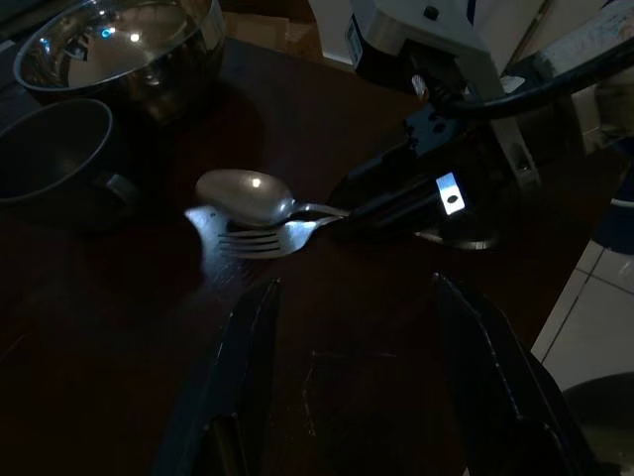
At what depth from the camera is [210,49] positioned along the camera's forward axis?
31.8cm

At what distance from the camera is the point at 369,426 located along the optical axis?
183mm

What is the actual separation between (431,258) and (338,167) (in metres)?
0.10

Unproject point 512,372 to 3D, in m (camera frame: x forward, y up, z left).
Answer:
(0.072, -0.024, -0.034)

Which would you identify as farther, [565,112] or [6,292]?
[6,292]

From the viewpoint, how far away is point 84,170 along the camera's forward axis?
228 millimetres

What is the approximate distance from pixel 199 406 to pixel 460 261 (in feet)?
0.61

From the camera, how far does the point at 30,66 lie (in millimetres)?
323

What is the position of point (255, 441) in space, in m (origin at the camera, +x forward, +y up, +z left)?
(0.076, -0.038, 0.012)

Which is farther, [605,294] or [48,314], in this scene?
[605,294]

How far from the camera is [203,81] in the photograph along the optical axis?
32.8 centimetres

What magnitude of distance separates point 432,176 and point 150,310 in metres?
0.18

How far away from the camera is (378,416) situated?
185mm

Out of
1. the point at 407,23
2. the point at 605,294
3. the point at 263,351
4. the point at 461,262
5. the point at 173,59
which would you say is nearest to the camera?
the point at 263,351

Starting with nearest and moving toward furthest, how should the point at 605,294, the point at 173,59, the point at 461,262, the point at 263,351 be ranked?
the point at 263,351, the point at 461,262, the point at 173,59, the point at 605,294

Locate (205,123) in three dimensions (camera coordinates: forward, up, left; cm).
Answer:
(33.7, 9.5, 9.7)

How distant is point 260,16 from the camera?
1.13 m

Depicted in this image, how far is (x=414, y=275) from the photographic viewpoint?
22.3 centimetres

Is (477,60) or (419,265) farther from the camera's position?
(419,265)

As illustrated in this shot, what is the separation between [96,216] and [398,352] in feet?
0.66

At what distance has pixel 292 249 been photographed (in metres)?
0.24

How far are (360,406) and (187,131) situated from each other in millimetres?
257

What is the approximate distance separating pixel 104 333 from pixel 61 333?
0.03m
